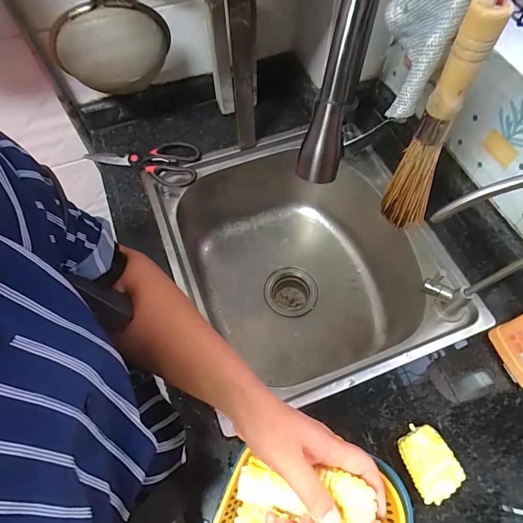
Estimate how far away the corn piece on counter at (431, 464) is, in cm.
41.8
